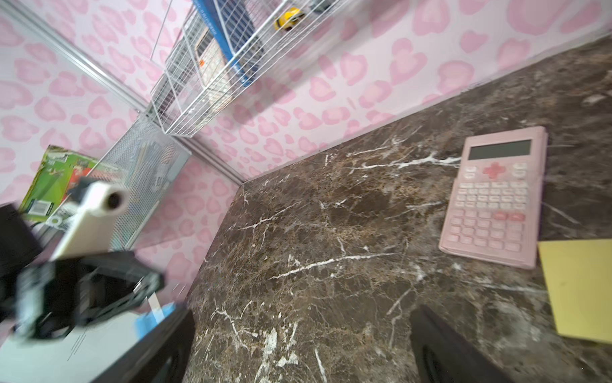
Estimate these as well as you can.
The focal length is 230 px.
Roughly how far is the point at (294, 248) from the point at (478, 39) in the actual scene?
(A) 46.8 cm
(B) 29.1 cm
(A) 46.8 cm
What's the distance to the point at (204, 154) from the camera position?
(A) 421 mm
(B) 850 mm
(B) 850 mm
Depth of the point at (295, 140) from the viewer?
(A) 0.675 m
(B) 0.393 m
(A) 0.675 m
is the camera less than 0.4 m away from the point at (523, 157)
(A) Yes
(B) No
(A) Yes
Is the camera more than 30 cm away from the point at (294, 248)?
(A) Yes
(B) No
(A) Yes
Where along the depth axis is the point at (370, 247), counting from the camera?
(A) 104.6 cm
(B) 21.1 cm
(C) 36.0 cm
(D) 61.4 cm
(C) 36.0 cm
